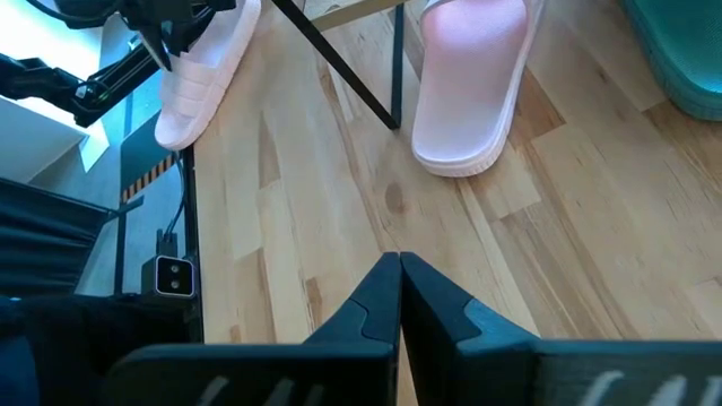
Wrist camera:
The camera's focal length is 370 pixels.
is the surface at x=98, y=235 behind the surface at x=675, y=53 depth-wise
Yep
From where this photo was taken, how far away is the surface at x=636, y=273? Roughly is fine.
Approximately 233 mm
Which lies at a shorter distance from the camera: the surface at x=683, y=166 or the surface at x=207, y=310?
The surface at x=683, y=166
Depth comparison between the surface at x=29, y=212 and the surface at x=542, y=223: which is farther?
The surface at x=29, y=212
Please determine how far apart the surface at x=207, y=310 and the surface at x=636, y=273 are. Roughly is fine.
Approximately 397 mm
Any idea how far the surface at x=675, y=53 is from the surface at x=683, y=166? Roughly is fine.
Approximately 76 mm
